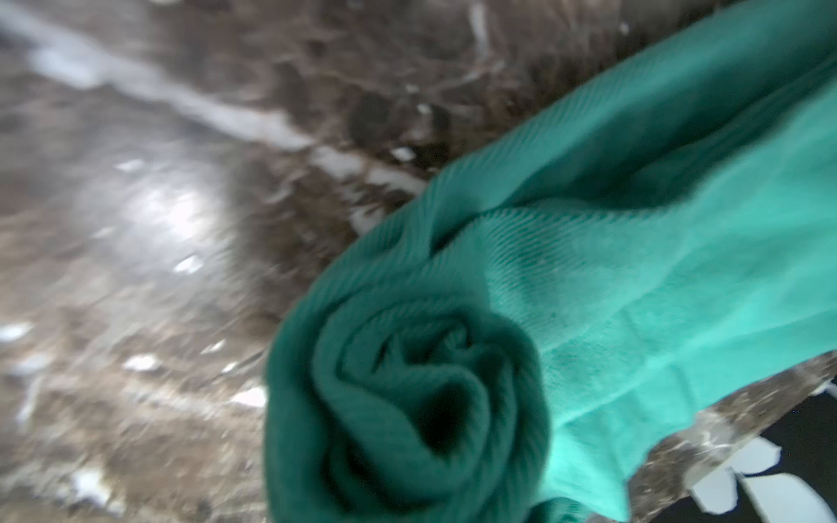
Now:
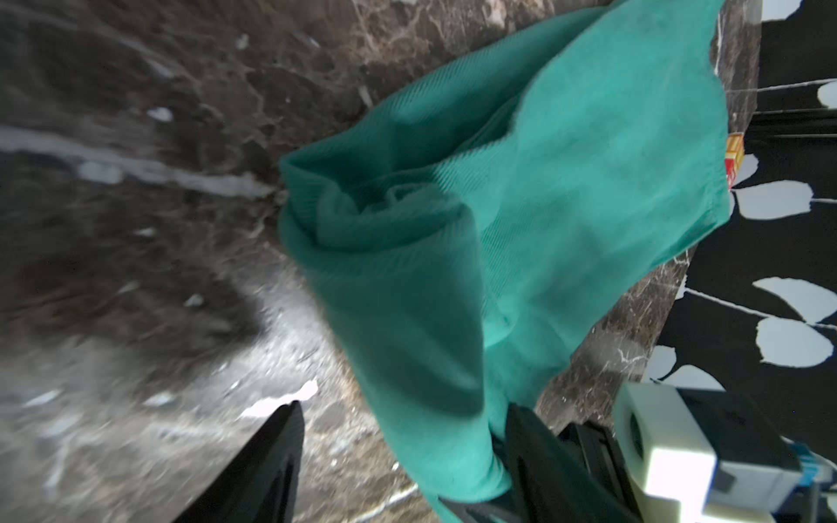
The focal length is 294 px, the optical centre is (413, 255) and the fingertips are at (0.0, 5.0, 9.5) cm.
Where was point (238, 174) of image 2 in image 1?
[263, 109]
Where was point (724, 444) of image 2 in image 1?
out of view
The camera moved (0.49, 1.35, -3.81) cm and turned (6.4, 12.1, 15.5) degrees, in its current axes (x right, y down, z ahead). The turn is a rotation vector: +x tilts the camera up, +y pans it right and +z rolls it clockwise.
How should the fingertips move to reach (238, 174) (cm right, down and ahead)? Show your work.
Match in image 1: (263, 109)
Lens distortion: small
Corrected for the turn = (263, 109) rotated by (-6.4, -12.1, -15.5) degrees = (148, 187)
Parallax in x = 148 - 238 = -90 px
Pixels from centre = 148 - 413 = -265 px
Depth = (focal length * move right - pixels from centre * move ahead) / parallax = (294 * 0.49 - (-265) * (-3.81)) / (-90) = (144.06 - 1009.65) / (-90) = -865.59 / (-90) = 9.6 cm
Right of the camera ≈ -5.7 cm
Down from the camera ≈ -2.5 cm
From the fingertips = (right, down, depth) - fingertips = (-5.7, -2.5, 9.6) - (0.0, 5.0, 9.5) = (-5.7, -7.5, 0.1) cm
Between the fingers? no
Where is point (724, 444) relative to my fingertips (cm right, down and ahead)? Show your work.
Match in image 1: out of view, so can't triangulate
Depth by eye ≈ 9.9 cm
Right of the camera ≈ 10.6 cm
Down from the camera ≈ 6.0 cm
From the fingertips = (right, down, depth) - fingertips = (10.6, 6.0, 9.9) - (0.0, 5.0, 9.5) = (10.6, 1.0, 0.4) cm
Between the fingers? no
